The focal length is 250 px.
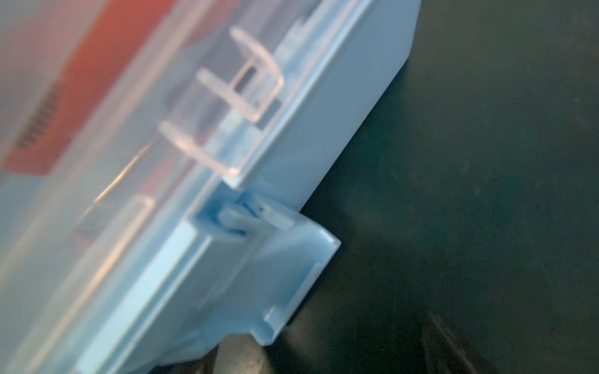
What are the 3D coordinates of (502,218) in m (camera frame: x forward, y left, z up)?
(0.098, -0.083, -0.012)

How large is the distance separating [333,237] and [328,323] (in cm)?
3.4

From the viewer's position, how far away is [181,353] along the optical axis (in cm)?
7.6

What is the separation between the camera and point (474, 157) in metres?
0.106

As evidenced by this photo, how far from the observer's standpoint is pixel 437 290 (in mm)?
97

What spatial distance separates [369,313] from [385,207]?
4.3 centimetres

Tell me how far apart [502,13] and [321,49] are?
0.409 ft

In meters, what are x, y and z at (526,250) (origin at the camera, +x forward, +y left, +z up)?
(0.093, -0.089, -0.023)

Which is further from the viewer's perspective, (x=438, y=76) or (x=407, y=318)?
(x=438, y=76)

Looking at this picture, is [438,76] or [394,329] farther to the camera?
[438,76]

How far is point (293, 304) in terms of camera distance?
0.351 ft

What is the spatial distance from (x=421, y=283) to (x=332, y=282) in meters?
0.036

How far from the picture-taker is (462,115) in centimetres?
11.2

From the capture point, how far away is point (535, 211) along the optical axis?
3.75 inches

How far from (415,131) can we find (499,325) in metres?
0.080

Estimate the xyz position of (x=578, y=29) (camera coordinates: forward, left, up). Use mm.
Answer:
(108, -127, 67)

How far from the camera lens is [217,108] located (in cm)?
5.6

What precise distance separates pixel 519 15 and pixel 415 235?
112 millimetres

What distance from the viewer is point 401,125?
118 millimetres

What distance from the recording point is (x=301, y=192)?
10.7 cm
